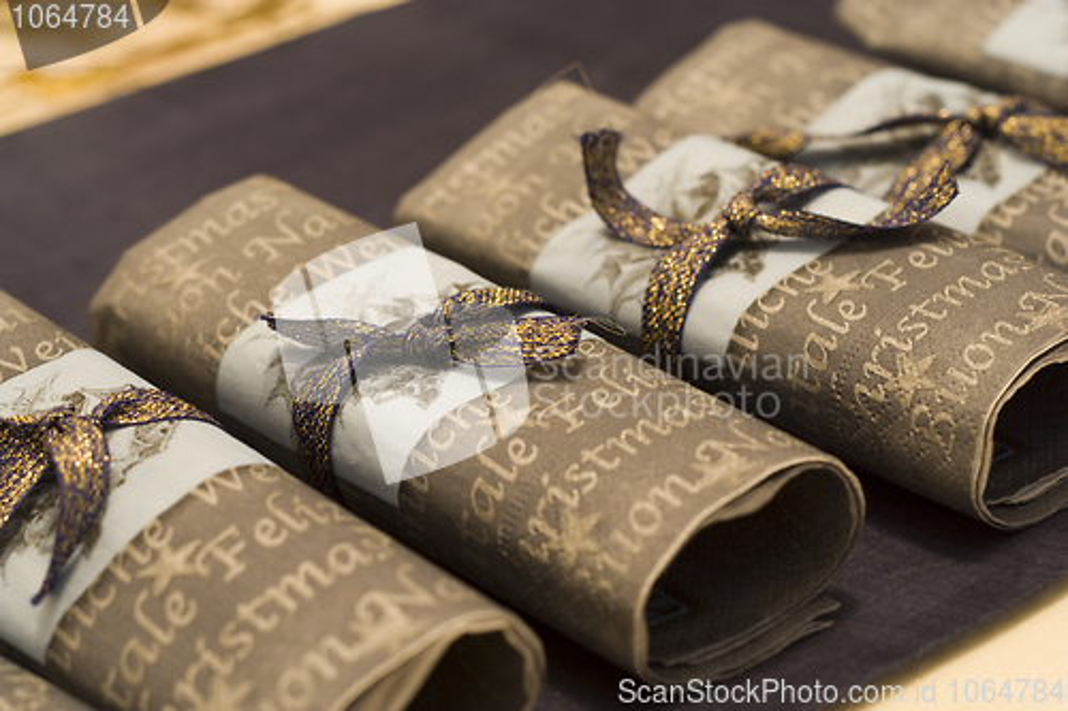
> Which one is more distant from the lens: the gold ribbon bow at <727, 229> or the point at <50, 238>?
The point at <50, 238>
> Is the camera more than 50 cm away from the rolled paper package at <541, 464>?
No
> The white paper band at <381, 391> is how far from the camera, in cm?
Roughly 32.3 cm
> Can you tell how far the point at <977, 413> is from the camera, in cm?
Roughly 31.6 cm
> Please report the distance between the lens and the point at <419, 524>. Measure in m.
Roughly 0.320 m
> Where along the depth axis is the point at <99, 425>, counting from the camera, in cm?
Roughly 31.2 cm
